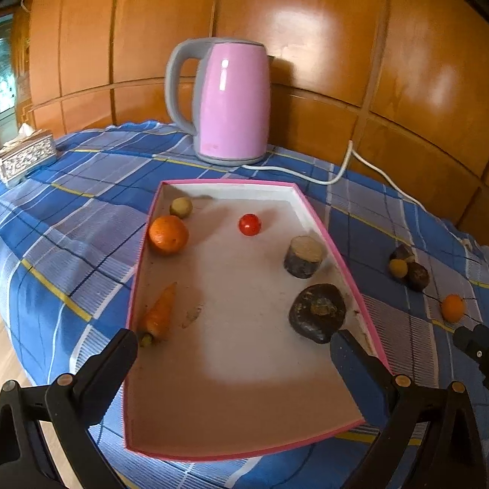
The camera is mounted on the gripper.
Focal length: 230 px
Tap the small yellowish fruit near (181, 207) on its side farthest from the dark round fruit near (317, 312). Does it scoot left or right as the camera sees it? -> Right
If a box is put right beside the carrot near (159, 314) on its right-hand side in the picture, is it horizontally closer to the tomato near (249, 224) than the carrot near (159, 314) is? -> Yes
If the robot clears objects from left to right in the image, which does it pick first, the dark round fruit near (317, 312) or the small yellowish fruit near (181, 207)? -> The small yellowish fruit
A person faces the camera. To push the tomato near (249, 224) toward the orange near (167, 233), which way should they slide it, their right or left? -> Right
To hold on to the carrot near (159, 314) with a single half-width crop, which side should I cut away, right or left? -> Right
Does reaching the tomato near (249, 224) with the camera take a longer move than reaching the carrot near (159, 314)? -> Yes
